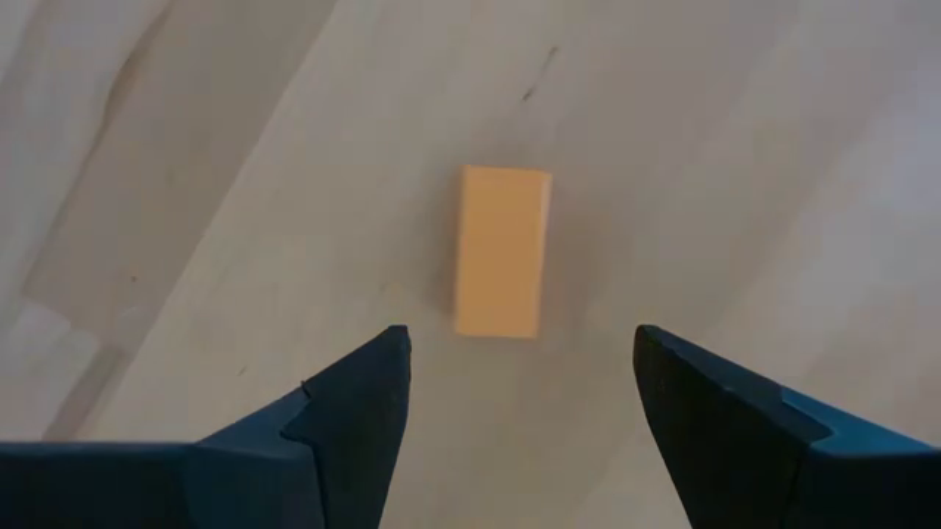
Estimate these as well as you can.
[INFO] the orange block forward separation from the fingertips along the approach axis: 0.070 metres.
[INFO] offset from gripper axis to the orange block: Left by 0.000 metres, up by 0.002 metres.
